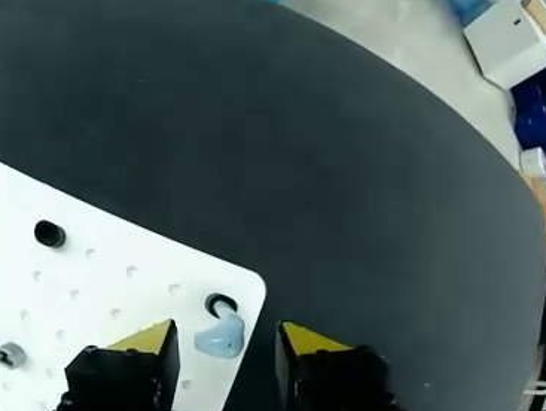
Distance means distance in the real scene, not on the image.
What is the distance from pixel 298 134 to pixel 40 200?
139 mm

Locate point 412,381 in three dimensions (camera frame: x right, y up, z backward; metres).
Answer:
(0.098, -0.116, -0.173)

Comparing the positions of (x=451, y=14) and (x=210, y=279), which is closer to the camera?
(x=210, y=279)

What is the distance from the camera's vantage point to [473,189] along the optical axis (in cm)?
23.4

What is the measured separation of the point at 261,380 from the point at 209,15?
0.711 feet

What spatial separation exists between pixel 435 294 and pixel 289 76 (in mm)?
174

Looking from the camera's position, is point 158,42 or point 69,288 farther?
point 158,42

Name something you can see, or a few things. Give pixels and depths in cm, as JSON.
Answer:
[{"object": "small light blue earbud", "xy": [220, 343], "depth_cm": 9.8}]

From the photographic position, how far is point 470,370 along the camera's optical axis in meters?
0.20

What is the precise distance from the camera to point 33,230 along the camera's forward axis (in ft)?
0.36

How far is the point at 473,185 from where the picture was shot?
23.5cm

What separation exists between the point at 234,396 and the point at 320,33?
0.24 metres

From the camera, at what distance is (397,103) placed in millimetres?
217

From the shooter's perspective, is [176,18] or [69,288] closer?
[69,288]

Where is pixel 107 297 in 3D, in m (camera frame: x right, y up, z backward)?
(-0.069, -0.040, -0.116)

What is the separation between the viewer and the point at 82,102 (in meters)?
0.14

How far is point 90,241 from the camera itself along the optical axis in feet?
0.39

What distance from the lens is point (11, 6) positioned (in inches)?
4.95
